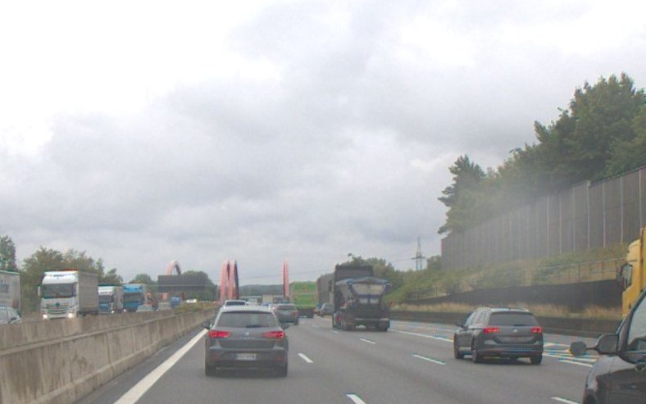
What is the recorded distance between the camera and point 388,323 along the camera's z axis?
74334 mm

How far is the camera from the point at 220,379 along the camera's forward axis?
25.1 metres

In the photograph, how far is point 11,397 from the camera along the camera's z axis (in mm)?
14135

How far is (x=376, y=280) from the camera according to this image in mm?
73584

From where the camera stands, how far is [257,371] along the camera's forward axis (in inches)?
986
